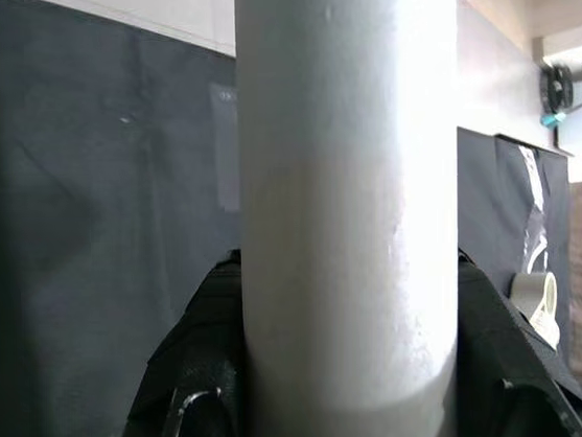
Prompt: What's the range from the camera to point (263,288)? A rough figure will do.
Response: 6 centimetres

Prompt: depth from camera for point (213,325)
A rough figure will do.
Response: 7 centimetres

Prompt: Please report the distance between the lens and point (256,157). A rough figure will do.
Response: 6 centimetres

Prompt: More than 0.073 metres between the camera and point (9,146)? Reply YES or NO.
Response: YES

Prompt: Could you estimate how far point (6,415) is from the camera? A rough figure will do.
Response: 13 centimetres

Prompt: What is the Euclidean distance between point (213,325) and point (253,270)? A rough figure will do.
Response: 1 centimetre

